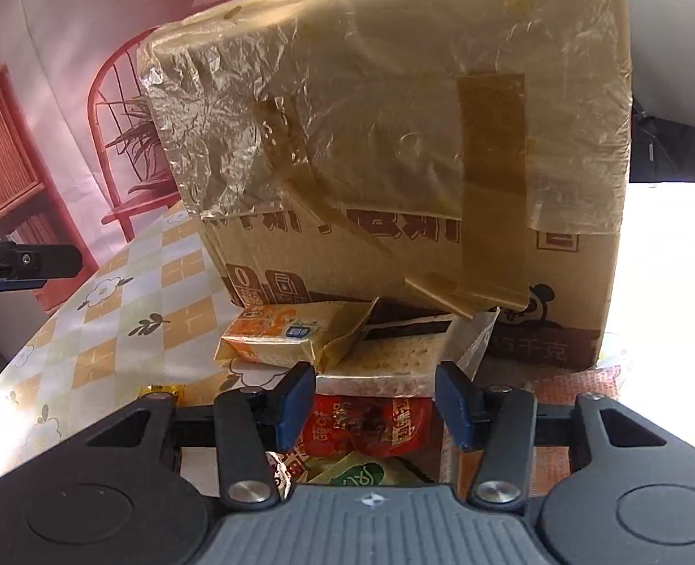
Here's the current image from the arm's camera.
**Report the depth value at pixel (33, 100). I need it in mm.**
Around 639 mm.

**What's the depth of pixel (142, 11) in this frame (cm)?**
Looks like 65.0 cm.

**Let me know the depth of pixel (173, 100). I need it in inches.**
Pixel (173, 100) sits about 9.2 in away.

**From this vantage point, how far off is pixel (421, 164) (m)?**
Somewhere near 0.184 m.

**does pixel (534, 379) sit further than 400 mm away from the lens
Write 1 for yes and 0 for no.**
0

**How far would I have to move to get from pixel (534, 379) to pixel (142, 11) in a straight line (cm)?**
Estimated: 90.6 cm.

